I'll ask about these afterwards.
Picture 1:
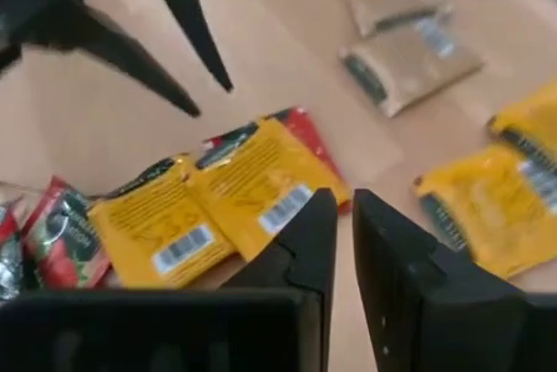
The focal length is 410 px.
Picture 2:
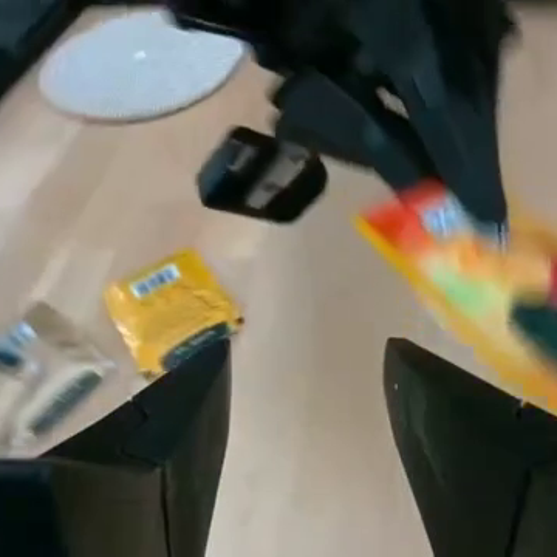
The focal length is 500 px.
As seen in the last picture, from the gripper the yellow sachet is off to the left.
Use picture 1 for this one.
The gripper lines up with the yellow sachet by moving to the left.
